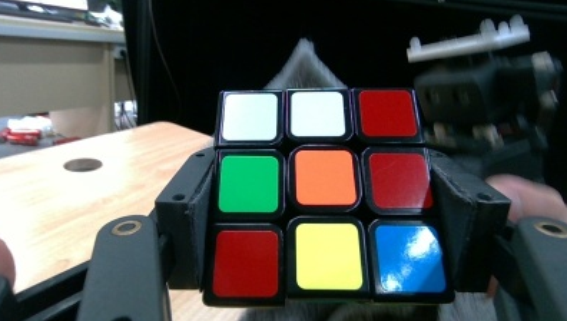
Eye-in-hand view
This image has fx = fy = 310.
How much distance separates the camera from the cube @ column 325, row 198 (cm)? Leave out the unit.
8.8
Camera distance of point column 264, row 85 (cm)? Leave out the unit.
134.3
Which one is closer to the lens, point column 69, row 101 or point column 297, row 274, in this image?
point column 297, row 274
Who's farther from the camera here, point column 476, row 240 or point column 78, row 215?
point column 78, row 215
depth from camera for point column 454, row 212
Report lengths in cm. Leave out the unit.
7.6
How far off is the cube @ column 325, row 198 from point column 69, row 101 (cm)? Leave out the unit.
191.5
Give me the direct distance from point column 297, row 274 to point column 476, row 240. Report lengths in cm. Leave out the unit.
4.3
Estimate the camera's range to point column 257, row 219. Report lengths in cm. Leave out the unit.
8.7
